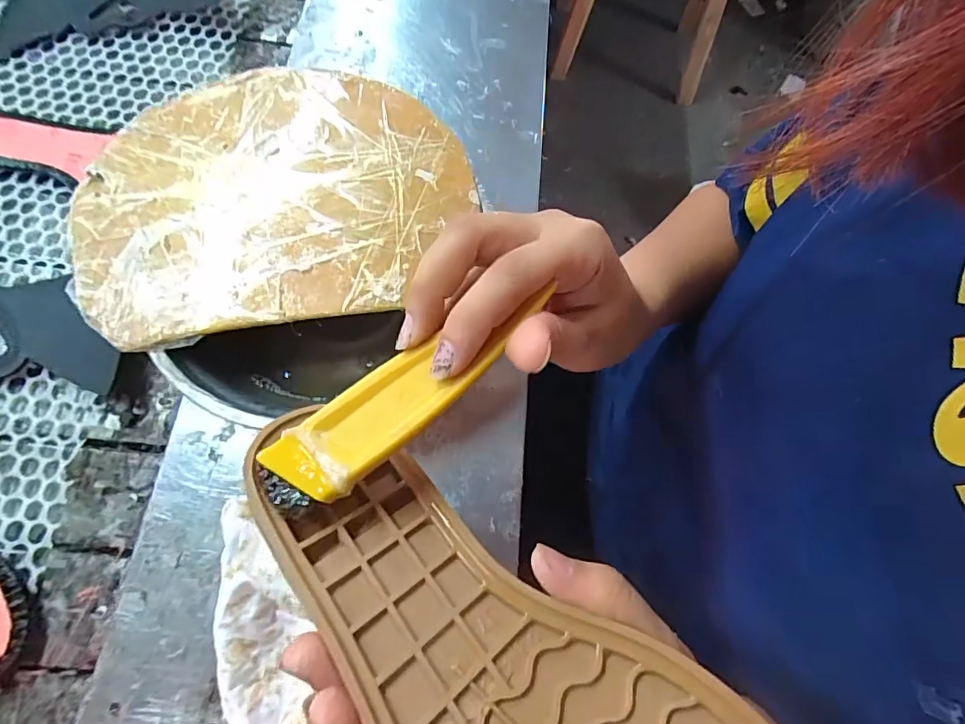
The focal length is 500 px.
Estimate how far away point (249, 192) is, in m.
0.314
